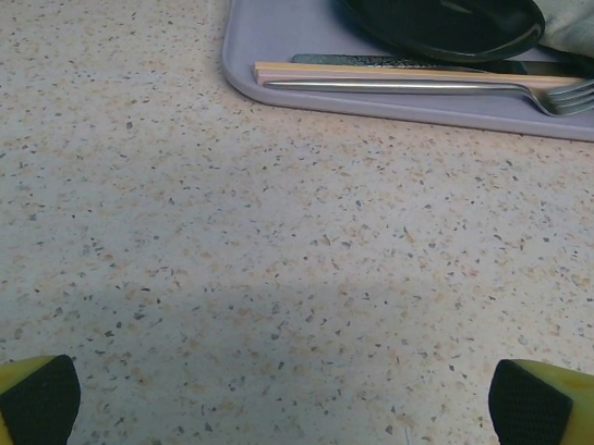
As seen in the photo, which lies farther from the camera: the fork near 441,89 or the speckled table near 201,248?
The fork.
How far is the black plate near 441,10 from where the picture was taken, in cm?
Around 32.0 centimetres.
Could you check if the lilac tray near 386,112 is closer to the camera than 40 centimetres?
Yes.
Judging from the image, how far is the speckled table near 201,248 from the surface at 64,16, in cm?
Around 20.7 centimetres.
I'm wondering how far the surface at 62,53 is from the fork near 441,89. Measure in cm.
Around 23.3 centimetres.
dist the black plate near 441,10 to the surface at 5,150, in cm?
Around 30.3 centimetres.
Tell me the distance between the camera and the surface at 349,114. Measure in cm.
Around 25.2 centimetres.
